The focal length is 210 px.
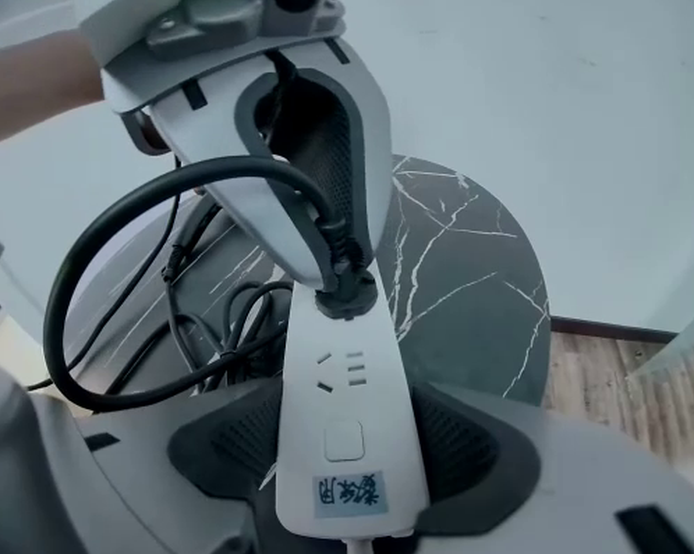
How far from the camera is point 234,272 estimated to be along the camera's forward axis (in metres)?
0.203

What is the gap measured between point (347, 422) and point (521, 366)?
0.107m

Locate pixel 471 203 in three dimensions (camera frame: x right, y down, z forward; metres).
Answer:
(0.158, -0.093, 0.234)

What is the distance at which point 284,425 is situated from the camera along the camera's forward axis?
77 mm

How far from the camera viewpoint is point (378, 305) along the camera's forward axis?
0.393 feet

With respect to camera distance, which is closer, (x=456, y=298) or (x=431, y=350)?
(x=431, y=350)

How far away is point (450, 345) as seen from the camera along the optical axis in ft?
0.387

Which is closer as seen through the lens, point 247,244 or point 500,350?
point 500,350

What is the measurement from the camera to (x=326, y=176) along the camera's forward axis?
93 mm

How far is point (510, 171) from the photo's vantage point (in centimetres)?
44.5

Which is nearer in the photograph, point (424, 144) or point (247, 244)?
point (247, 244)

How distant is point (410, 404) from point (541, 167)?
68.5 centimetres

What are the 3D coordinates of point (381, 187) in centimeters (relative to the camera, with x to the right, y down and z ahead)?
(1.5, -4.1, 9.0)

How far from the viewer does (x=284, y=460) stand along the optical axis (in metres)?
0.067

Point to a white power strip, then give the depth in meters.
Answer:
(346, 425), 0.075 meters

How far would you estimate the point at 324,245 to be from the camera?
0.086 m

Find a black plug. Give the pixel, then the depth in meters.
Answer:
(343, 288), 0.102 meters

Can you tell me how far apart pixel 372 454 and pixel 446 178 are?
0.358m

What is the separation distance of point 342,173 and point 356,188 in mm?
10
